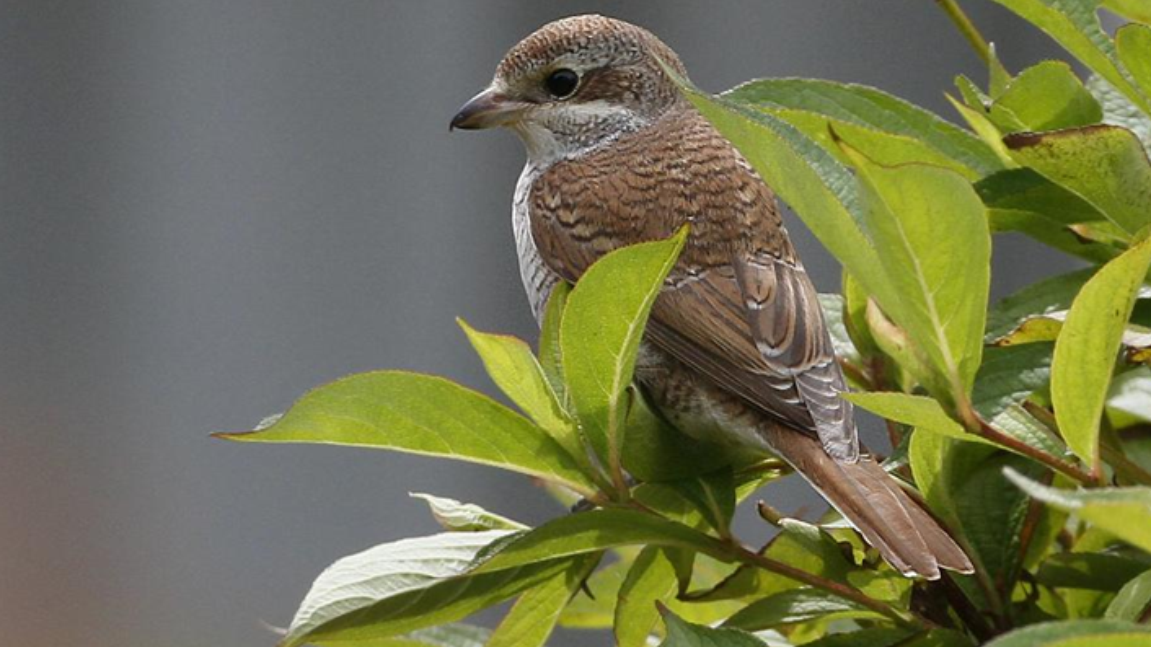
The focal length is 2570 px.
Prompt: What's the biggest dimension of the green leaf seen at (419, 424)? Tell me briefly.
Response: Maybe 7.8 centimetres.

